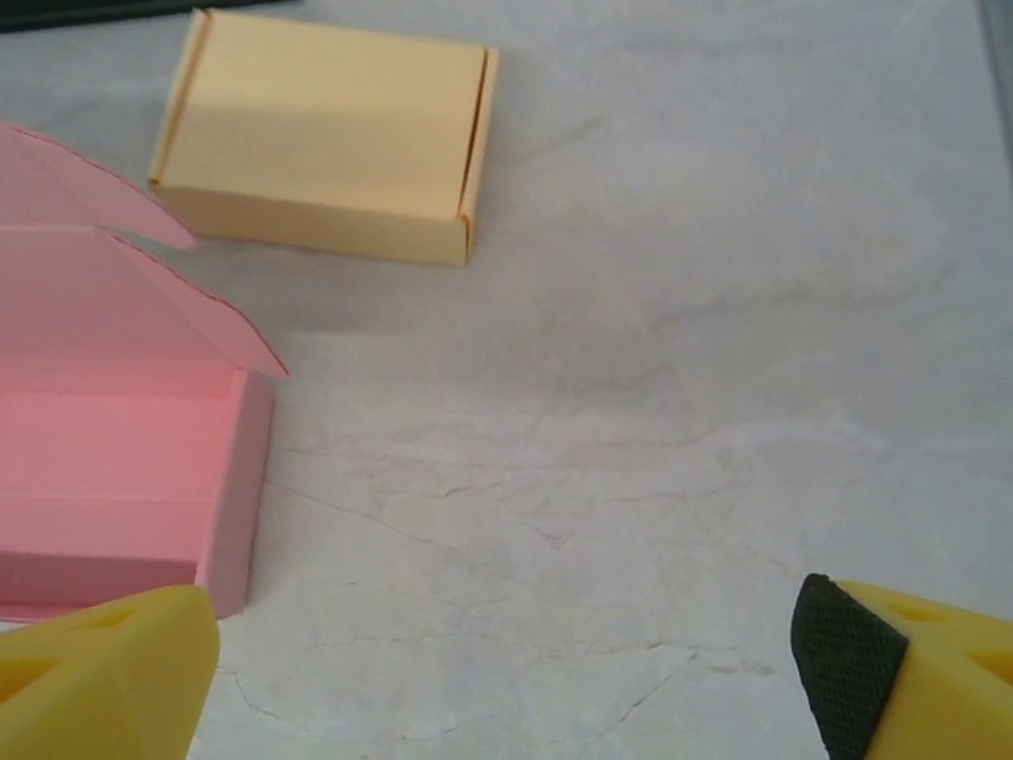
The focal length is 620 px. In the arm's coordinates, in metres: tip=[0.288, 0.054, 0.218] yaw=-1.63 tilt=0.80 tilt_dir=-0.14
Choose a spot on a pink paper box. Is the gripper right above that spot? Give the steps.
Pink paper box: at (135, 388)
Going straight down, the gripper lands at: (474, 606)
Offset right in the picture: about -0.159 m
Offset up in the picture: about 0.097 m
Picture right, in the arm's axes = (cos(yaw), sin(yaw)) = (cos(-1.63), sin(-1.63)) = (-0.059, -0.998)
Picture up, in the arm's axes = (-sin(yaw), cos(yaw)) = (0.998, -0.059)
Move = offset right * picture right + offset up * picture up = -0.159 * (-0.059, -0.998) + 0.097 * (0.998, -0.059) = (0.106, 0.153) m
Goal = tip + move = (0.288, 0.054) + (0.106, 0.153) = (0.394, 0.207) m
Length of the move = sqrt(0.106^2 + 0.153^2) = 0.186 m
Lined up (within 0.02 m)? 0.186 >= 0.02, so no
